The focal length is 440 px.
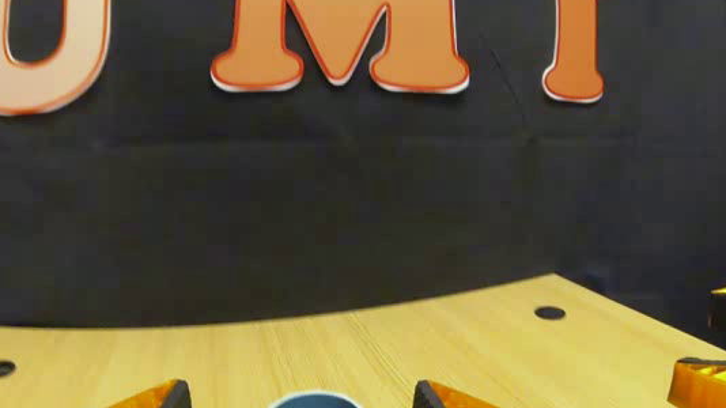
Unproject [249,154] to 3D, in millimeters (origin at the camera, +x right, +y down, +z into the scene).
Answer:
(-156, -79, 583)

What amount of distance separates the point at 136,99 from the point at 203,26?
0.489 ft

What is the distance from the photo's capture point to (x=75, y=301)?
555 millimetres

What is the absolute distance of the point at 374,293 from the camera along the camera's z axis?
683mm

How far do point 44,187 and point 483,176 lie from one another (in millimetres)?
685

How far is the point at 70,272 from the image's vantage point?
1.791 feet

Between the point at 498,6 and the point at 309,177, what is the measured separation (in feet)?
1.476

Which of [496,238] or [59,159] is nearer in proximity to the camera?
[59,159]

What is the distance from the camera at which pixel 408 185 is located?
659 millimetres

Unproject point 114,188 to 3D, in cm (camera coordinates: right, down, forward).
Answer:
(-34.9, -2.5, 54.2)

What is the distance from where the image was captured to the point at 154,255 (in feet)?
1.894

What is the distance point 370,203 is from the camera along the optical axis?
2.130 feet

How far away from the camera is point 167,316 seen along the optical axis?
1.968 feet

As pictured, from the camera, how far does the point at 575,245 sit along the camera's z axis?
0.785 meters

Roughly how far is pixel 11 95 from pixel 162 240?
1.109ft

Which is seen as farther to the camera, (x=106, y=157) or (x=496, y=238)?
(x=496, y=238)

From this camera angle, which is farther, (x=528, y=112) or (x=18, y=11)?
(x=528, y=112)

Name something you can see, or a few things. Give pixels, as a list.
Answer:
- desktop (594, 354)
